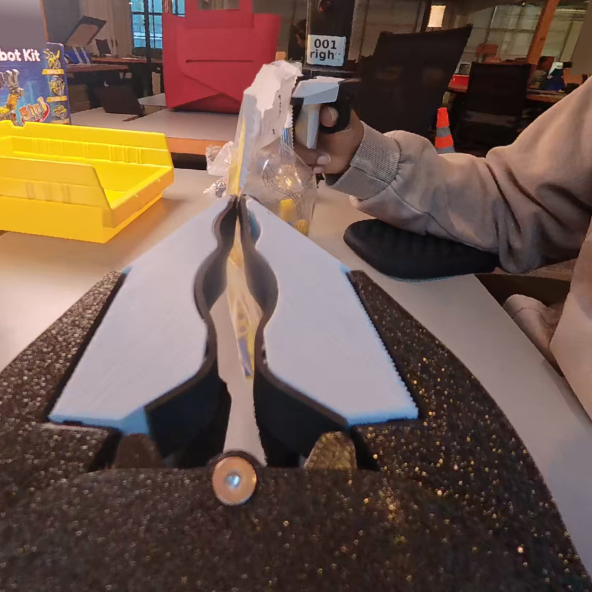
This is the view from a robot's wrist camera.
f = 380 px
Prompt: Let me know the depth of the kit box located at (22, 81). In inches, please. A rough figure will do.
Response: 21 inches

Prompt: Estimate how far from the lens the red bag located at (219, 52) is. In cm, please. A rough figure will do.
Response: 94 centimeters

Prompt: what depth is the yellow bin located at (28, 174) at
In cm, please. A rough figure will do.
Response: 38 centimeters

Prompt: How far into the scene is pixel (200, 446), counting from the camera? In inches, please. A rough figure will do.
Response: 9 inches

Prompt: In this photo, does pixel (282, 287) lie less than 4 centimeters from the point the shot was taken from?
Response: no

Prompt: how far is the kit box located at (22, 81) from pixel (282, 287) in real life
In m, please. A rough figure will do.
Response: 0.73 meters

